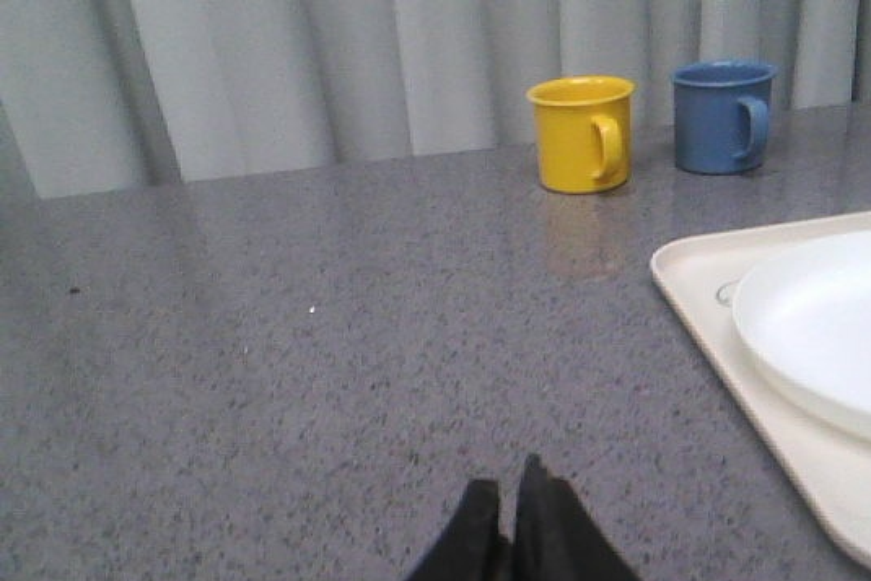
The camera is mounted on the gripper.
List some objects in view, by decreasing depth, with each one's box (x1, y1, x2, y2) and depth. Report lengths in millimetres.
- blue mug: [672, 60, 777, 174], 570 mm
- yellow mug: [526, 75, 635, 194], 554 mm

